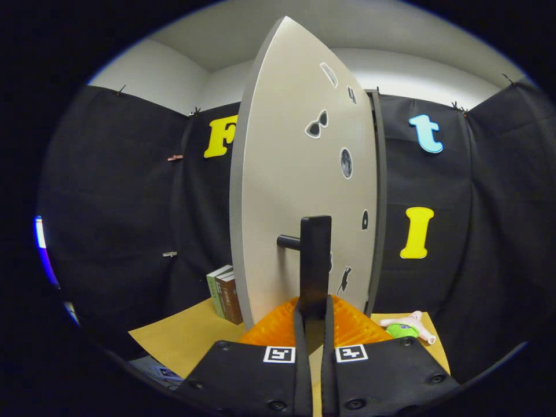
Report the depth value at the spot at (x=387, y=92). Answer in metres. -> 0.264 m or so.
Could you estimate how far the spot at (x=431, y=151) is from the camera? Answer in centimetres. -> Depth: 23.8 cm.
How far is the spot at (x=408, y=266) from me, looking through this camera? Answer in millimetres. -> Close to 266 mm.
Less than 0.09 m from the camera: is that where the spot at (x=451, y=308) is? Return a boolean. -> False
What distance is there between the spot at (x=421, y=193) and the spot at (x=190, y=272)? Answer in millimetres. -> approx 560 mm
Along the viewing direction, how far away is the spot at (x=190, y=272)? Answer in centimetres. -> It's roughly 44.3 cm from the lens.
